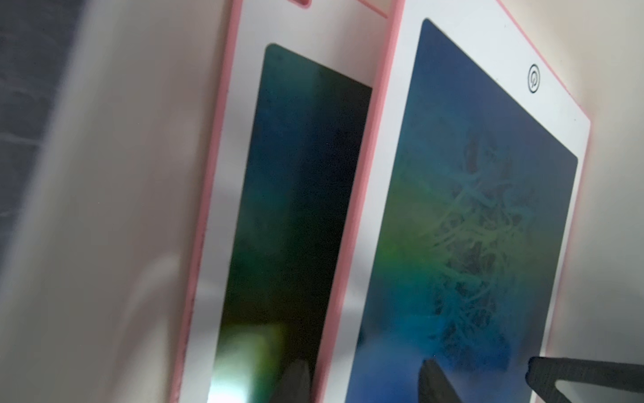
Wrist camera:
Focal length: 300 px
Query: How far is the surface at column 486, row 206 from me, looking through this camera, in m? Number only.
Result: 0.128
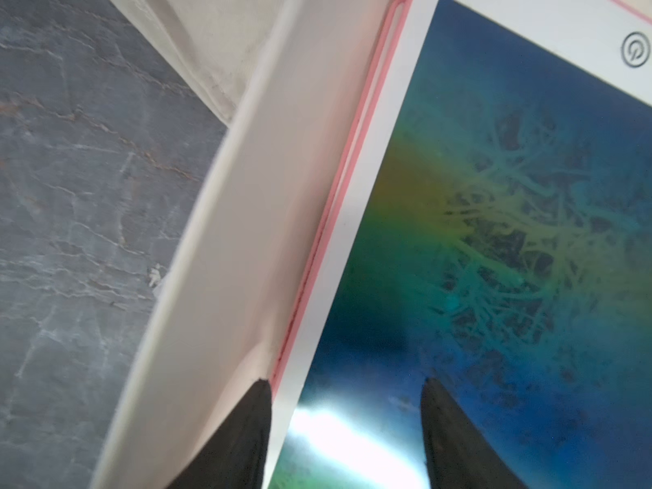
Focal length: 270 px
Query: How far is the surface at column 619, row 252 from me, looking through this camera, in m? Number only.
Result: 0.108
